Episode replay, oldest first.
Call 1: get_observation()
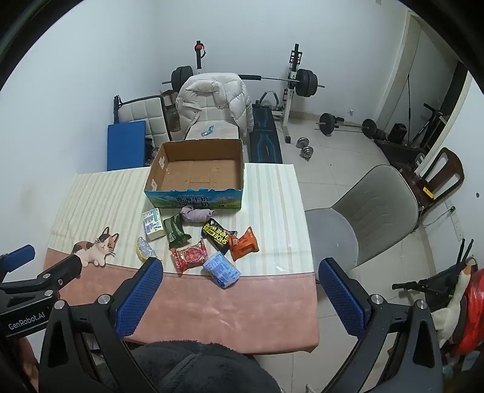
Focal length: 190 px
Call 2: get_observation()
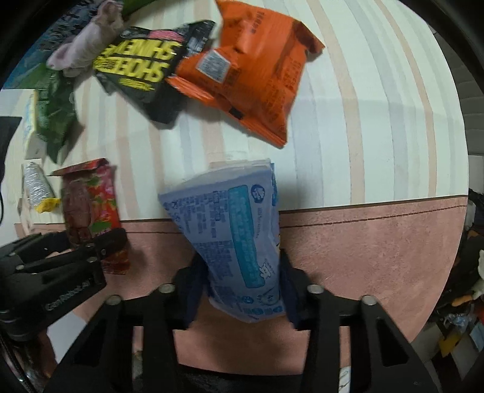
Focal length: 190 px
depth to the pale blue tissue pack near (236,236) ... 8.1 cm.
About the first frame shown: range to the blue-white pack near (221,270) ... 56.7 cm.
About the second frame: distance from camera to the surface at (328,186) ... 10.7 cm.
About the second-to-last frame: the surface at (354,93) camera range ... 189.4 cm.
